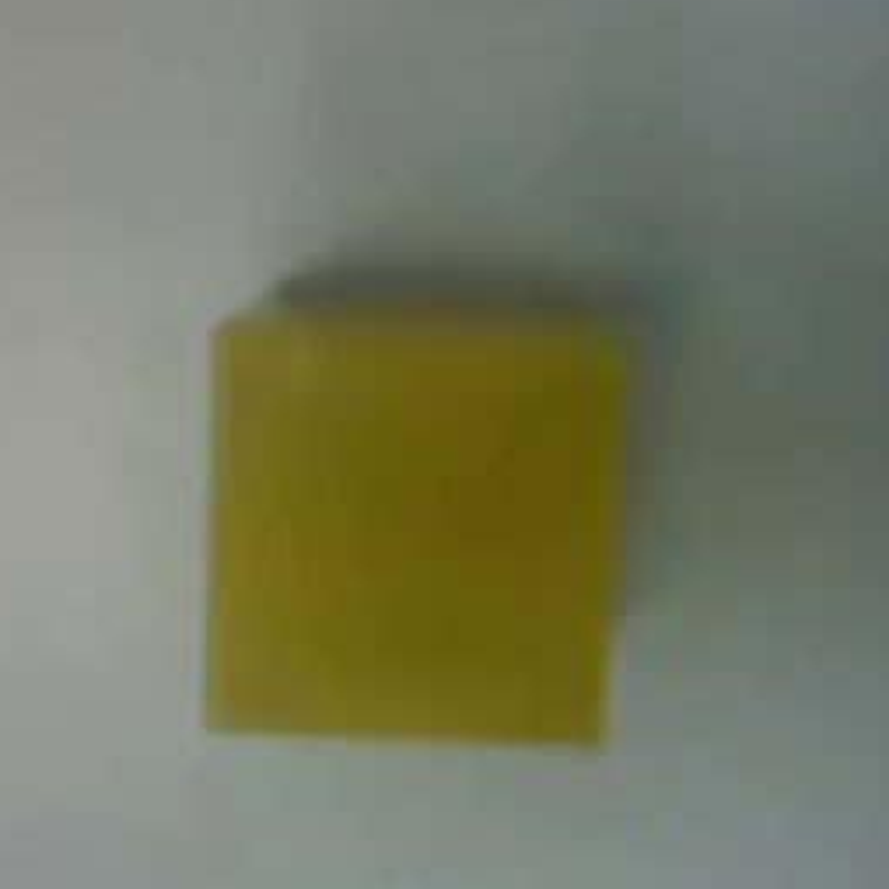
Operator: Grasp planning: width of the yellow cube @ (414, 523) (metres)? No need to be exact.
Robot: 0.04
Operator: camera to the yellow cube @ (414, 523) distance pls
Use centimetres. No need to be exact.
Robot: 21
